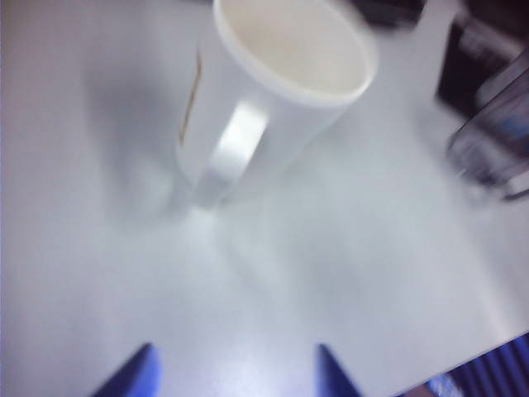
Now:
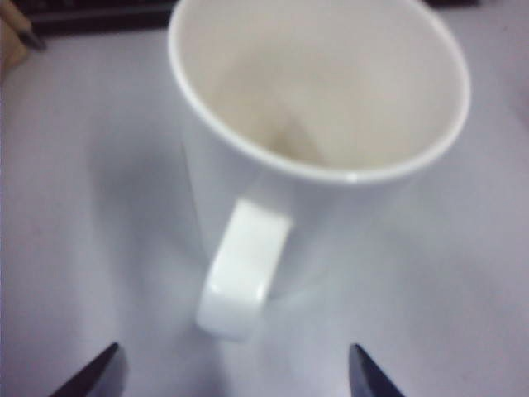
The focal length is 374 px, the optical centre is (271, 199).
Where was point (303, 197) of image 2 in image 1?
[281, 110]
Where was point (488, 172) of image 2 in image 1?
[380, 153]
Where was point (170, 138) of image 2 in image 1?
[155, 76]
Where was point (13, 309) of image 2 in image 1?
[22, 178]
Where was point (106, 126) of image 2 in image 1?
[102, 55]
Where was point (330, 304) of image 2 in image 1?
[263, 217]
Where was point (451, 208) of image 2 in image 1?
[352, 171]
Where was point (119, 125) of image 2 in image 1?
[113, 56]
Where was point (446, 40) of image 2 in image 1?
[367, 46]
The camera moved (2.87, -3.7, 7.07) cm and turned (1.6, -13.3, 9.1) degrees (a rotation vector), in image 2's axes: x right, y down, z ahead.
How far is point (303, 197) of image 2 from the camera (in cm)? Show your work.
In image 1: (281, 110)
Lens distortion: small
With the camera's turn undone = (281, 110) rotated by (-1.6, 13.3, -9.1) degrees = (355, 111)
Shift in y = 111 − 197 = -86 px
Pixels from centre = 111 − 199 = -88 px
Depth = (focal length × move down − pixels from centre × move ahead) / shift = (374 × (-3.7) − (-88) × 7.07) / (-86) = (-1383.8 − (-622.16)) / (-86) = -761.64 / (-86) = 8.9 cm
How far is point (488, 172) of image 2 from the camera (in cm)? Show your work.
In image 1: (380, 153)
Lens distortion: small
With the camera's turn undone = (380, 153) rotated by (-1.6, 13.3, -9.1) degrees = (473, 134)
Shift in y = 134 − 172 = -38 px
Pixels from centre = 134 − 199 = -65 px
Depth = (focal length × move down − pixels from centre × move ahead) / shift = (374 × (-3.7) − (-65) × 7.07) / (-38) = (-1383.8 − (-459.55)) / (-38) = -924.25 / (-38) = 24.3 cm
